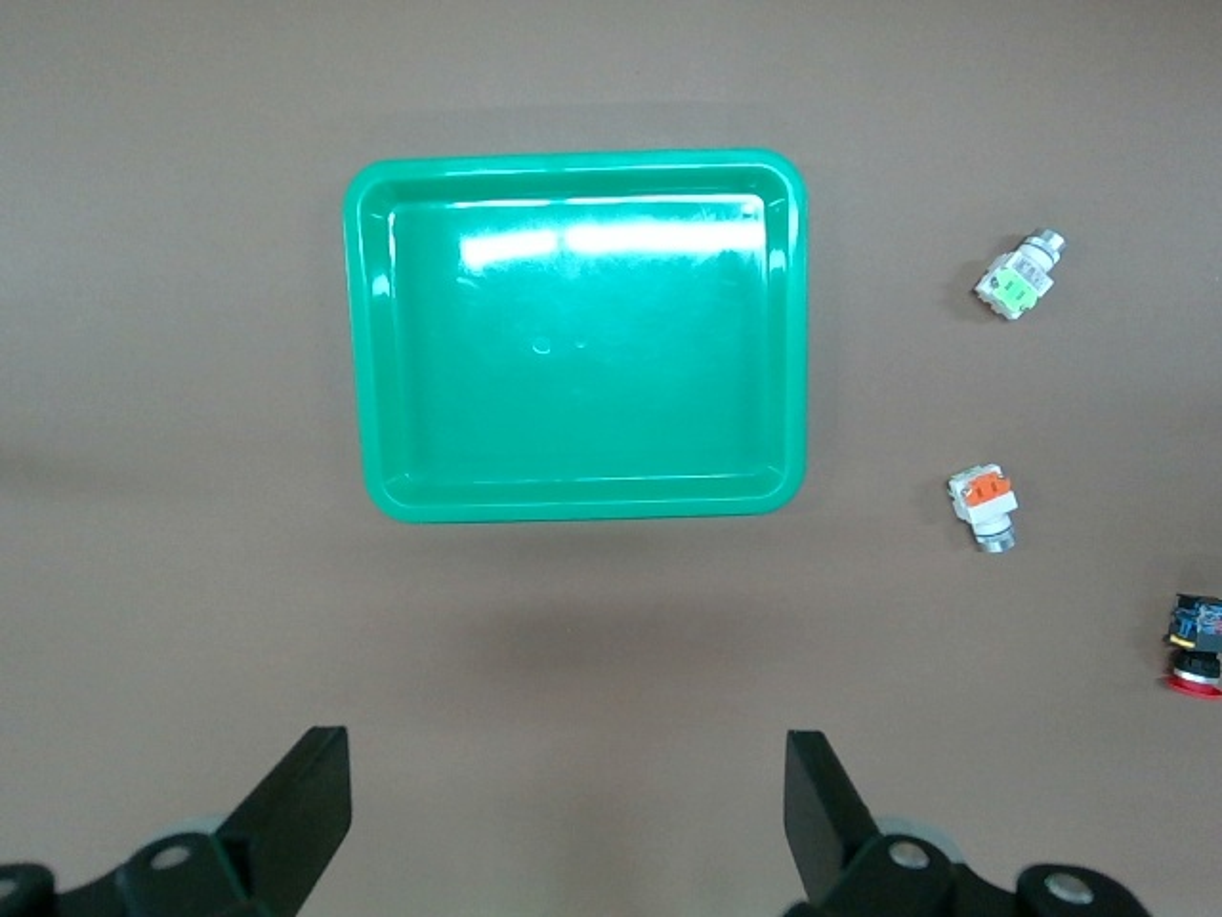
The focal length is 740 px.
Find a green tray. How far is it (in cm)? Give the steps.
Pixel: (579, 323)
Endpoints: (353, 343), (804, 329)
Span in pixels = √((804 − 353)² + (343 − 329)²) = 451 px
Actual span ≈ 32.9 cm
Depth = focal length × actual span / span in pixels = 740 × 32.9 / 451 = 54.0 cm
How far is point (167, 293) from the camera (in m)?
0.563
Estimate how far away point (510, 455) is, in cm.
58.0
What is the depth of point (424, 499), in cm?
56.3
